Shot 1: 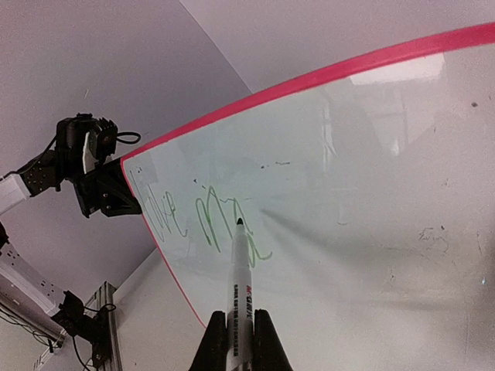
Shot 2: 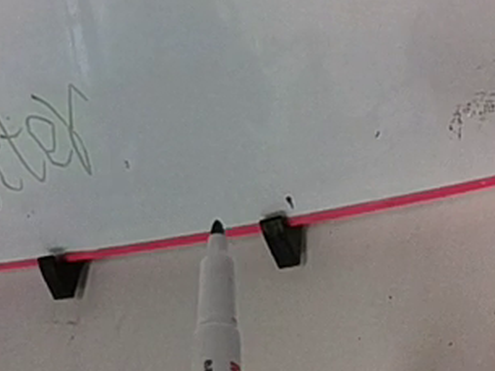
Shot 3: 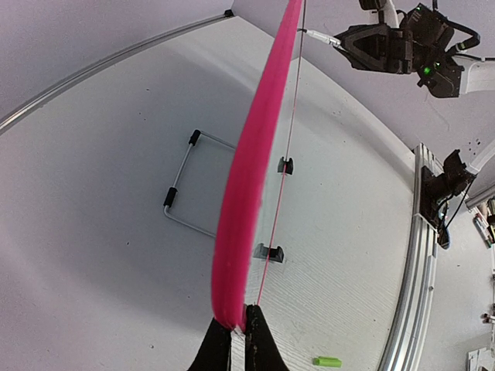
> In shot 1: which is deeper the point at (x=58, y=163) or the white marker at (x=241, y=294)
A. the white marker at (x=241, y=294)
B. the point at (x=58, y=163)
B
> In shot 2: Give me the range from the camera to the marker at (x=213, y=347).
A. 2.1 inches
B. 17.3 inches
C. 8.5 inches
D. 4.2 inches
D
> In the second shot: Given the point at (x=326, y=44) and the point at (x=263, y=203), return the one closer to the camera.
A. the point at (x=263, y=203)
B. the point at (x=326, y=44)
B
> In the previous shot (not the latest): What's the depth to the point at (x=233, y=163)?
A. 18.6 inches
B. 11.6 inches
B
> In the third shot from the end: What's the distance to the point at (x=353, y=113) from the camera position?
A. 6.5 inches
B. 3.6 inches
B
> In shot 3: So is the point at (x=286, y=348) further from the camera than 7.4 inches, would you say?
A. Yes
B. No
A
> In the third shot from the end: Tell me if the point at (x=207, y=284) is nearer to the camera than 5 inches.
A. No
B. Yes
A
